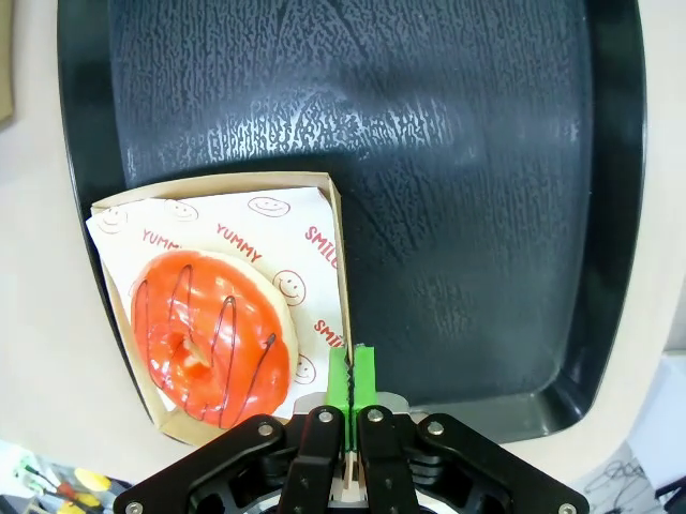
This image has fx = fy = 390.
How much farther the point at x=541, y=243 is than the point at x=364, y=408 from the camera: eight centimetres.
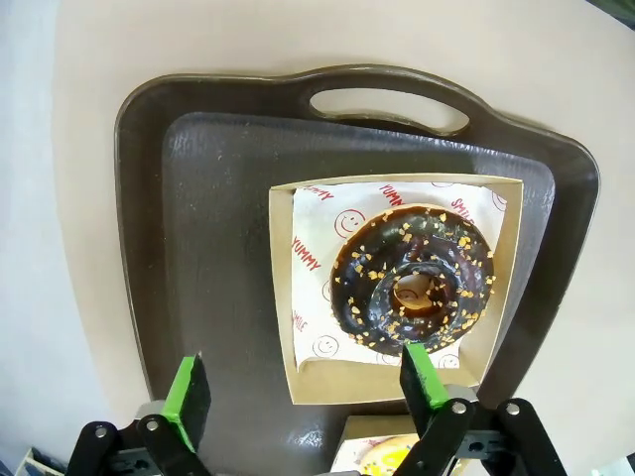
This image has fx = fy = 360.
How much farther the point at x=119, y=344 is than the point at x=71, y=126 from the camera: seven centimetres.
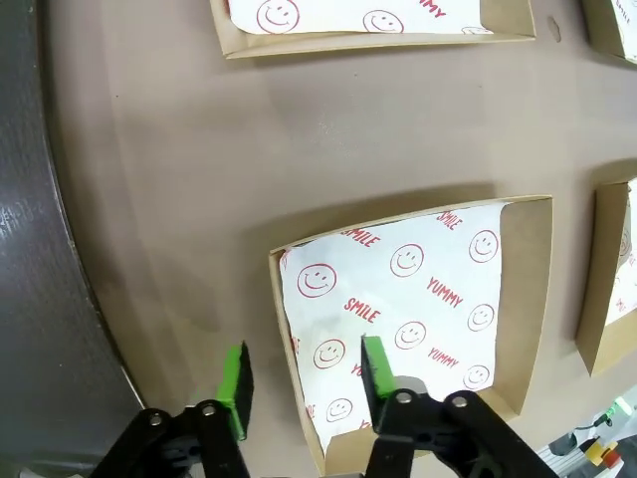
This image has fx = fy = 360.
How much farther the point at x=489, y=383 is than the point at x=44, y=191 from the camera: eight centimetres.
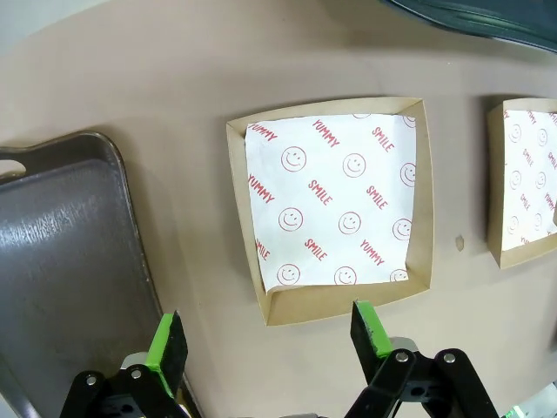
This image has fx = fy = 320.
How much farther the point at x=104, y=310 is than the point at x=342, y=23 from the camera: four centimetres.
